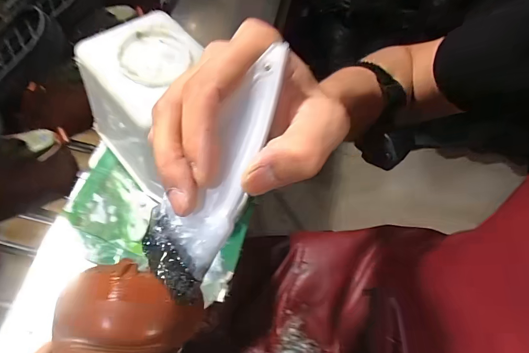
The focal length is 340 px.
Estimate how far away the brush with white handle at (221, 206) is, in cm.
17.4
